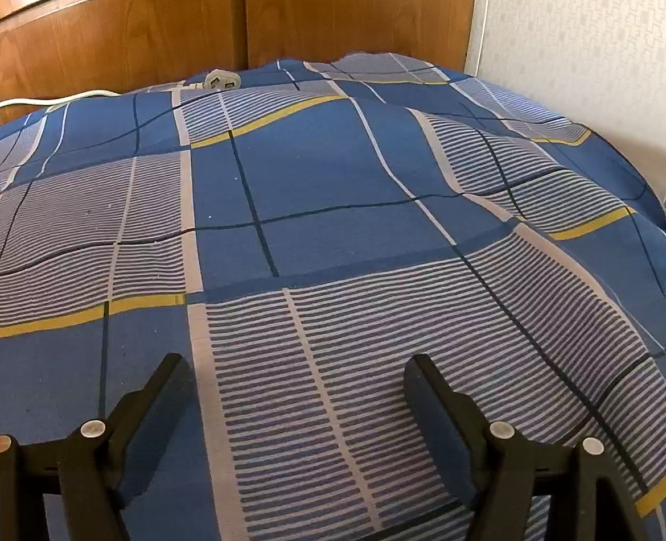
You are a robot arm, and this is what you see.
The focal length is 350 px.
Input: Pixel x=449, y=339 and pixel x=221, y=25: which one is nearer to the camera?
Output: Pixel x=449, y=339
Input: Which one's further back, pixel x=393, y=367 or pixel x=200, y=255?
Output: Pixel x=200, y=255
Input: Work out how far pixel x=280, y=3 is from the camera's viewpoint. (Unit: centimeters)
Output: 36.3 cm
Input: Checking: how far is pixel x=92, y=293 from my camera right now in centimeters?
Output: 13.5 cm
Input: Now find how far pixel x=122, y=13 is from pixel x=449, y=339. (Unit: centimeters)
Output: 49.0 cm
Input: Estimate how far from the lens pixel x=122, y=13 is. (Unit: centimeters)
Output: 29.1 cm
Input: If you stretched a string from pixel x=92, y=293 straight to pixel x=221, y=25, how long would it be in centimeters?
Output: 40.3 cm
